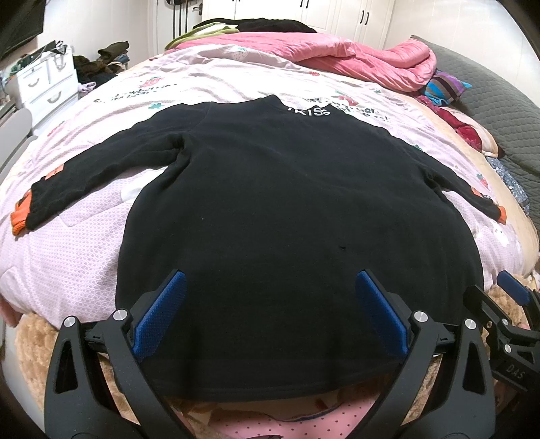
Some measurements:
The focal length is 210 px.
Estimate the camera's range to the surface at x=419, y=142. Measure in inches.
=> Approximately 15.6 inches.
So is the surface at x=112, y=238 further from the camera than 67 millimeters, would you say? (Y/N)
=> Y.
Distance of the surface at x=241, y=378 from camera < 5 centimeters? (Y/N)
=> N.
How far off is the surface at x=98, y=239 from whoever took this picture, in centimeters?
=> Approximately 14.7 centimeters.
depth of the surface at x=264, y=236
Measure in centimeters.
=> Approximately 16.9 centimeters.
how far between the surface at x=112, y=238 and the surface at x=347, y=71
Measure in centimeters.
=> Approximately 115.6 centimeters.
